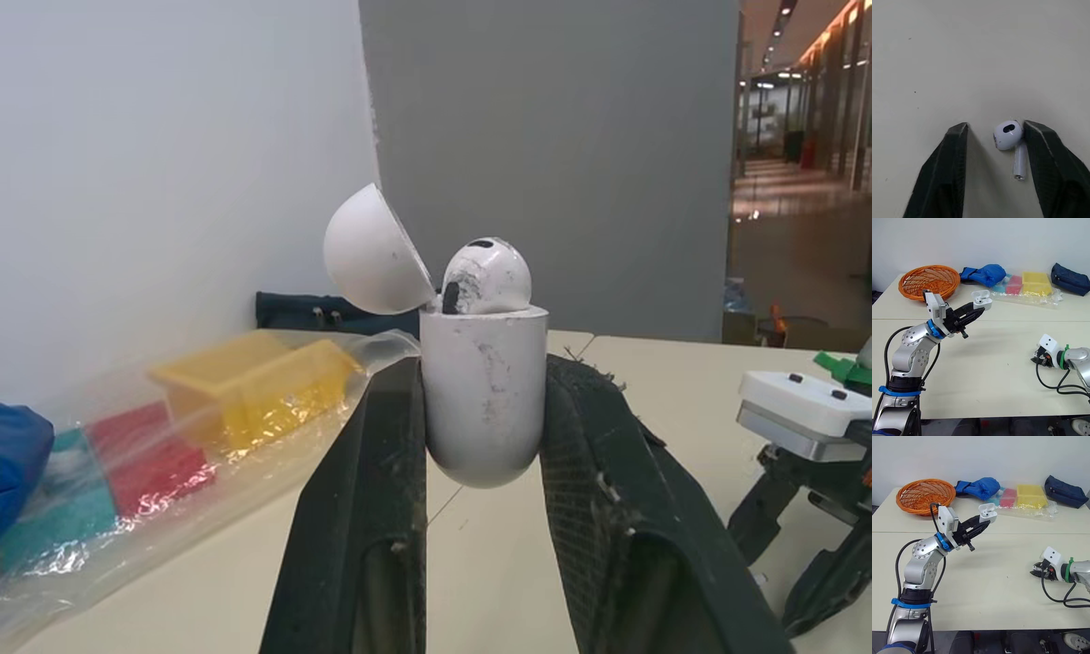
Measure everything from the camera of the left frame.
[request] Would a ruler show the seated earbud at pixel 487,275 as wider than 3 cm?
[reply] nope
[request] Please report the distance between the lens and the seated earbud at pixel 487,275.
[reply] 0.082 m
